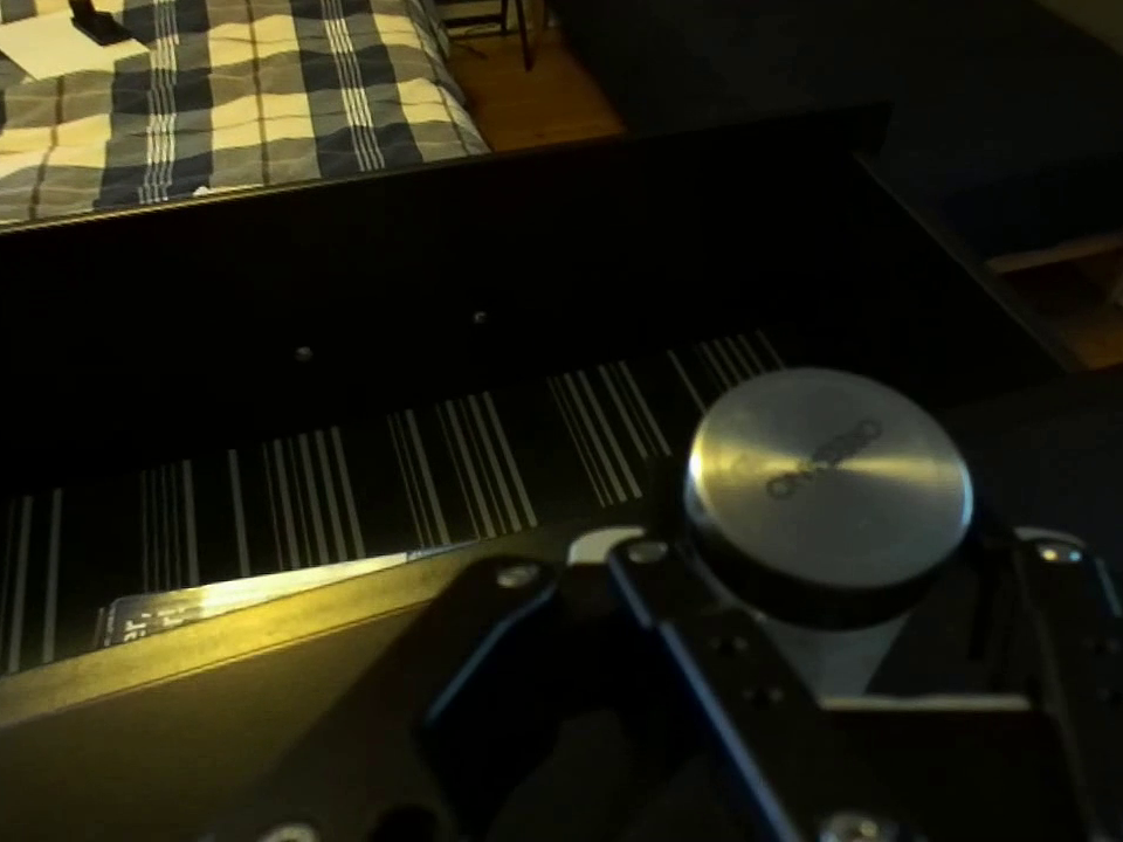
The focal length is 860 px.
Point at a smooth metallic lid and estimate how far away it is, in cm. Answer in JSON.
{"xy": [828, 481], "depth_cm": 13.1}
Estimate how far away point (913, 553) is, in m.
0.124
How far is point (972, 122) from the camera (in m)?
1.933
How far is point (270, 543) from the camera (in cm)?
44.8
